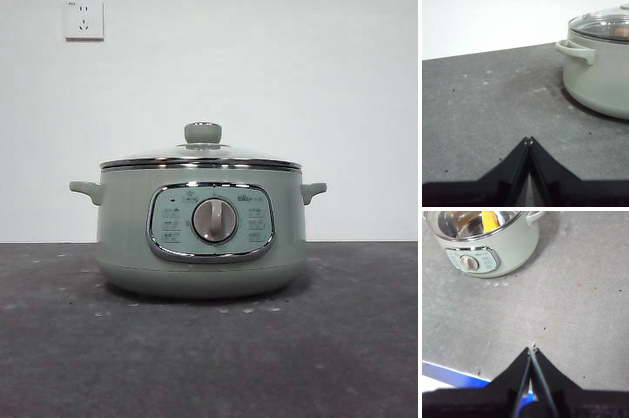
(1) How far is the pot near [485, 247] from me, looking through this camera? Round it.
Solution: around 39 cm
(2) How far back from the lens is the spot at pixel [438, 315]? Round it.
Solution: around 48 cm
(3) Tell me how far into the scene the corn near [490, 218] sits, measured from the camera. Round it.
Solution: around 49 cm
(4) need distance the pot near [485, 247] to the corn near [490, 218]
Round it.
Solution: around 14 cm
